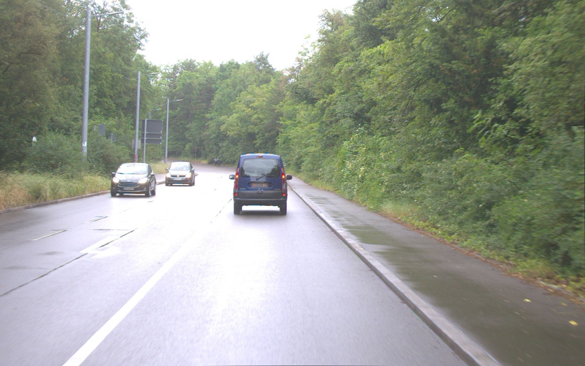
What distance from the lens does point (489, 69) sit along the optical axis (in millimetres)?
19353

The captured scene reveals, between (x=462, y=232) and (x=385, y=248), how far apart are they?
3.73 m

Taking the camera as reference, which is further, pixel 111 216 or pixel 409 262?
pixel 111 216

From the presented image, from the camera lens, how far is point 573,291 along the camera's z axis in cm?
1213

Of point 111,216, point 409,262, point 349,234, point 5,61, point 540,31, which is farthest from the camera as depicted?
point 5,61

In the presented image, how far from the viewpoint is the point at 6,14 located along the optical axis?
96.6 feet

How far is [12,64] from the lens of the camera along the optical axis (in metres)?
34.3

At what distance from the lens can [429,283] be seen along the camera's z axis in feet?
42.5

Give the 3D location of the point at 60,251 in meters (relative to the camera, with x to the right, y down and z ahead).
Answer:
(-3.88, 1.21, 17.64)

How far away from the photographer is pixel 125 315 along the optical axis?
10441 mm

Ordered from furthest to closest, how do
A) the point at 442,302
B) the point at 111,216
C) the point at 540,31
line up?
the point at 111,216 → the point at 540,31 → the point at 442,302

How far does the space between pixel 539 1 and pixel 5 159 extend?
2045 centimetres

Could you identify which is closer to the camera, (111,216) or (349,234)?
(349,234)

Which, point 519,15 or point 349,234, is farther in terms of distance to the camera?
point 349,234

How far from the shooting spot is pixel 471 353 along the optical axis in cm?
819

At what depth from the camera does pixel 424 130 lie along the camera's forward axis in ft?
101

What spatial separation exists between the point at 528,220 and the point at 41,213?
18201 mm

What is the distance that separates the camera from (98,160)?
47.2 metres

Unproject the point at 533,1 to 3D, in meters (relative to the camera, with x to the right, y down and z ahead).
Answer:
(4.42, -3.21, 18.97)

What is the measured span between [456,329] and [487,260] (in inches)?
282

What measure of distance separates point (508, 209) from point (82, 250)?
7138 millimetres

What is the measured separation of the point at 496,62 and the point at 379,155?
2036 centimetres

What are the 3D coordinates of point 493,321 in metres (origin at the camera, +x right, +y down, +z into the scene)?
(1.90, 1.33, 9.78)
